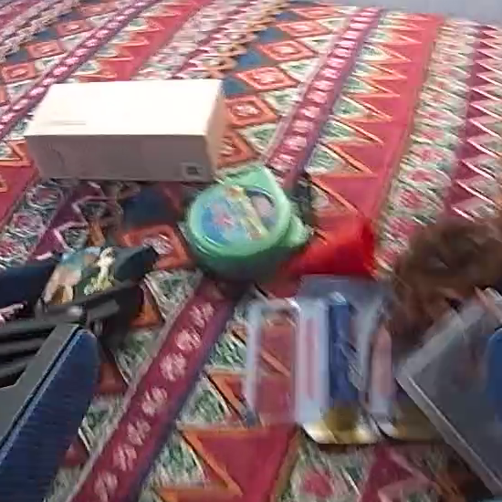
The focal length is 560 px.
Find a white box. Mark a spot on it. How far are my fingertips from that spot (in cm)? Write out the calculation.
Where the fingertips would meet: pixel (297, 337), depth ≈ 12.9 cm
White box: pixel (134, 130), depth ≈ 29.7 cm
Forward = object depth - fingertip depth = 29.7 - 12.9 = 16.8 cm
Right of the fingertips ≈ -8.7 cm
Down from the fingertips ≈ -6.5 cm
Distance = √(forward² + right² + down²) = √(16.8² + (-8.7)² + (-6.5)²) = 20.0 cm
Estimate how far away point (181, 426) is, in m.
0.212
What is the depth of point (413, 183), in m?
0.309
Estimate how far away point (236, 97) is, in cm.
38.2
